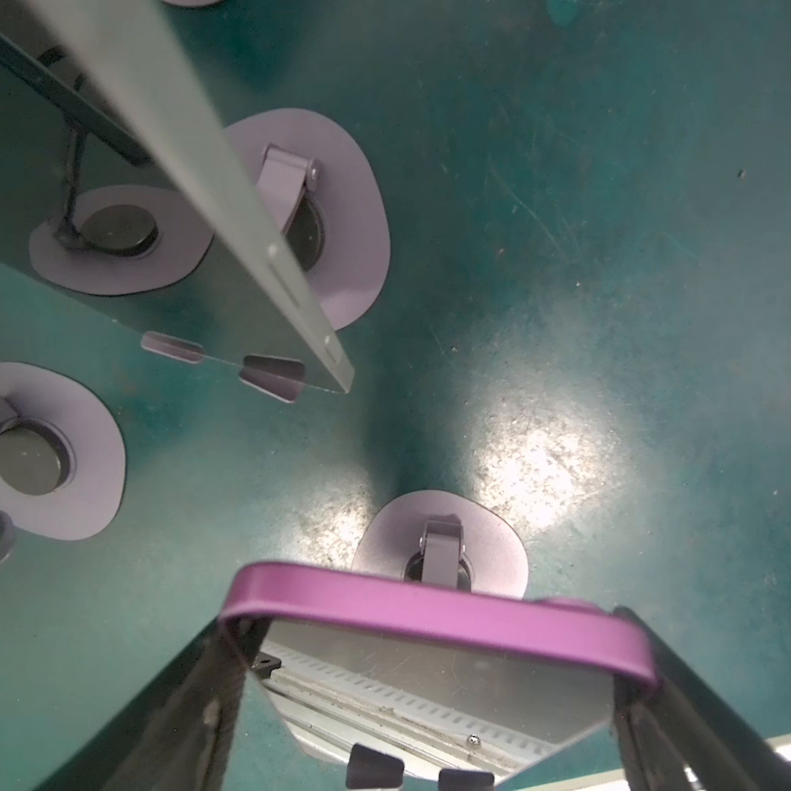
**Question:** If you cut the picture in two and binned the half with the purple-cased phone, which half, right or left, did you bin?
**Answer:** right

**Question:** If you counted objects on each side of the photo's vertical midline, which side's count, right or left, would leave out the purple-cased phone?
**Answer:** left

